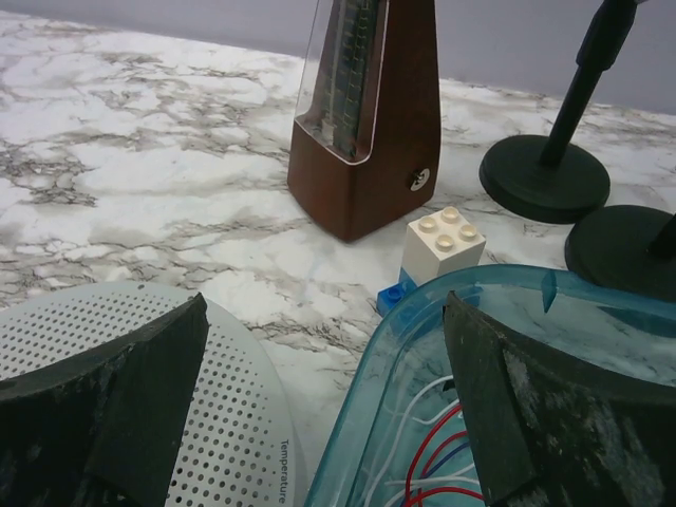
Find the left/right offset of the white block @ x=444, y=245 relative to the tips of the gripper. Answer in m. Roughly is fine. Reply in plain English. The lateral shift required before the jaws line up with the white block @ x=444, y=245 is 0.06 meters right.
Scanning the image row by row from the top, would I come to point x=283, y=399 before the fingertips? No.
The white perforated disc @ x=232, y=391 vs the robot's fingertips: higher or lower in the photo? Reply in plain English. The white perforated disc @ x=232, y=391 is lower in the photo.
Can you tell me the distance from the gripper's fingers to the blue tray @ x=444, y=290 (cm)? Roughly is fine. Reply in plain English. The blue tray @ x=444, y=290 lies roughly 7 centimeters from the fingertips.
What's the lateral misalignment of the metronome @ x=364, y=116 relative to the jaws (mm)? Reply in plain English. To line the gripper up with the metronome @ x=364, y=116, it needs to move 23 millimeters right.
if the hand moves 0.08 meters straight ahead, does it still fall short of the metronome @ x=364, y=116 yes
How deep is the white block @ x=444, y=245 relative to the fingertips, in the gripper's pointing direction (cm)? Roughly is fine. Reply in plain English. Along where the gripper points, the separation between its tips and the white block @ x=444, y=245 is 7 centimeters.
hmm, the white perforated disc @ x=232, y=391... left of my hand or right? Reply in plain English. To line up with the white perforated disc @ x=232, y=391, the gripper must shift left.
